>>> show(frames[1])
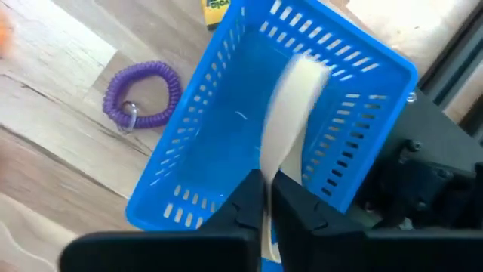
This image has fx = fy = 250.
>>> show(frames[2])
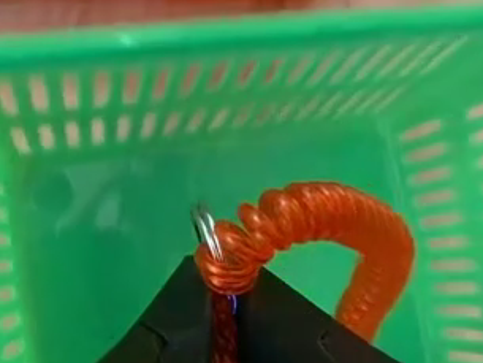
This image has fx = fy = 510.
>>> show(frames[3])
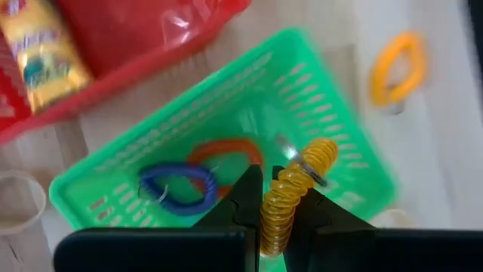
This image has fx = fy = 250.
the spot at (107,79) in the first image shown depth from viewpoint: 17 cm.
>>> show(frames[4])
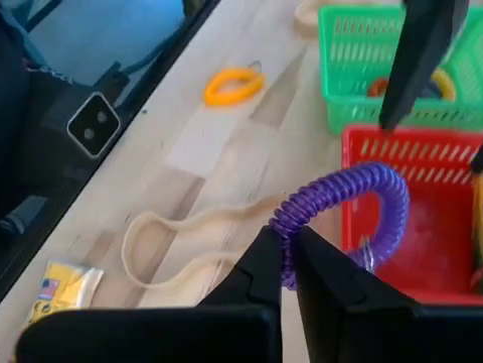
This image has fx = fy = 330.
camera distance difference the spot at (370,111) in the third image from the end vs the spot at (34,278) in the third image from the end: 3 cm.
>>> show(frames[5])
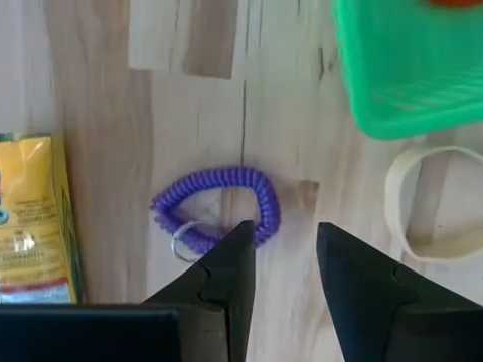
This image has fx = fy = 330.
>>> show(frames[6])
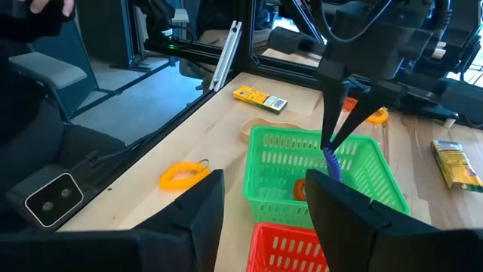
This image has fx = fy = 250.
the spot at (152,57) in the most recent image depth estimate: 283 cm.
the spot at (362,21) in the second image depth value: 12 cm.
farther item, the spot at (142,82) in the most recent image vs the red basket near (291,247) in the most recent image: The spot at (142,82) in the most recent image.
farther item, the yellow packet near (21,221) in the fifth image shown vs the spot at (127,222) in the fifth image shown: The spot at (127,222) in the fifth image shown.
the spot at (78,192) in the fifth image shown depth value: 15 cm.
